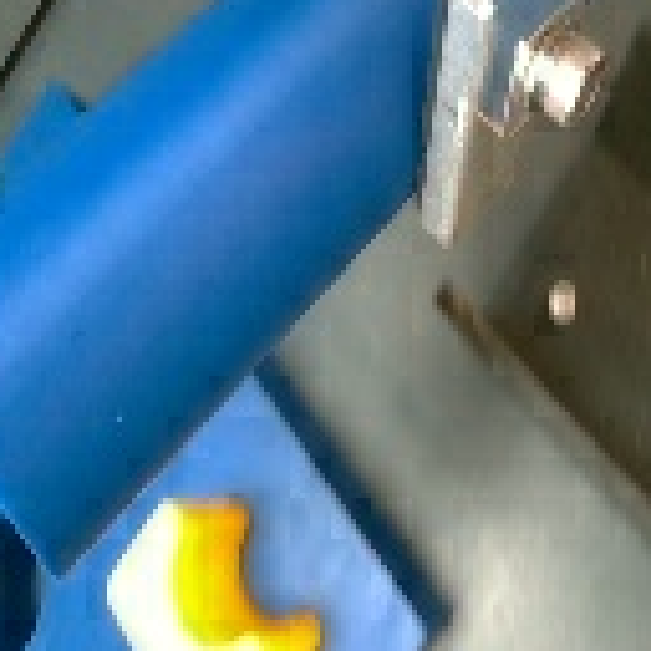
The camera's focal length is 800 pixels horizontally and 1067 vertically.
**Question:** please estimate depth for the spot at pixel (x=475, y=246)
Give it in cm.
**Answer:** 32.2 centimeters

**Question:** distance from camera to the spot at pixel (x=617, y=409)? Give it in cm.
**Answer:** 29.2 centimeters

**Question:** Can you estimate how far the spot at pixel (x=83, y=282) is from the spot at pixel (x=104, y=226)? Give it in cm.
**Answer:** 0.7 centimeters

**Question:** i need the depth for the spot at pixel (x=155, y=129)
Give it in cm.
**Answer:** 11.7 centimeters

